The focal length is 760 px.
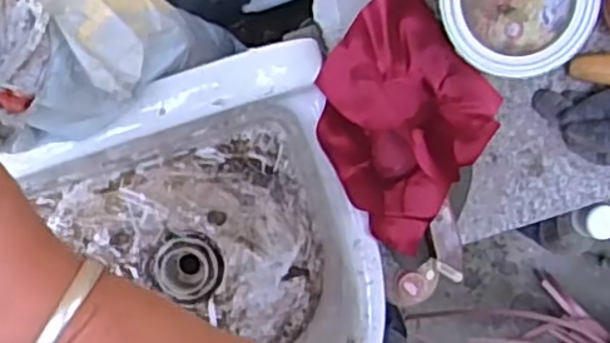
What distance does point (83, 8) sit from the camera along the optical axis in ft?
1.62

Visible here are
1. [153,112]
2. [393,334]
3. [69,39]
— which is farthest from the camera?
[393,334]

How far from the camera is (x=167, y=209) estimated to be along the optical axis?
0.97 metres

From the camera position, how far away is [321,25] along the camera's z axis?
0.76 meters

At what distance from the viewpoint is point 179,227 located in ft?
3.19

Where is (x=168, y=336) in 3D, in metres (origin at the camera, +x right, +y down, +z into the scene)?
(-0.055, 0.066, 0.298)

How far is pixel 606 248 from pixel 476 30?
62.2 centimetres

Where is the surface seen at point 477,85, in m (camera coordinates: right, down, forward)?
(0.172, -0.085, 0.760)

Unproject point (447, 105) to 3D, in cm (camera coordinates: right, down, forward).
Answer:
(13.9, -6.3, 74.2)

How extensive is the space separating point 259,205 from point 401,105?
0.29m

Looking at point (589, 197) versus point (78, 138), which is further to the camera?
point (589, 197)

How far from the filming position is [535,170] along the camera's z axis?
2.634 ft

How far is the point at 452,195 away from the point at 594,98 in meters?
0.17

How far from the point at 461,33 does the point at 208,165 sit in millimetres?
387

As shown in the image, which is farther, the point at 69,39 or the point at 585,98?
the point at 585,98

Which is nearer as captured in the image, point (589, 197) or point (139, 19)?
point (139, 19)

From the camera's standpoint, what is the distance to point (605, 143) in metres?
0.75

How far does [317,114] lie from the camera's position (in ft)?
2.35

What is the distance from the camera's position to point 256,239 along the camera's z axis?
0.98 metres

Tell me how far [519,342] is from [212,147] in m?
0.59

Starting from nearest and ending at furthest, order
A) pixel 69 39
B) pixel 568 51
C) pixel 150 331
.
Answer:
pixel 150 331
pixel 69 39
pixel 568 51

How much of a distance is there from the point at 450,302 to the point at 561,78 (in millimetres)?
504

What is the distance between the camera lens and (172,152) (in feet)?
3.09
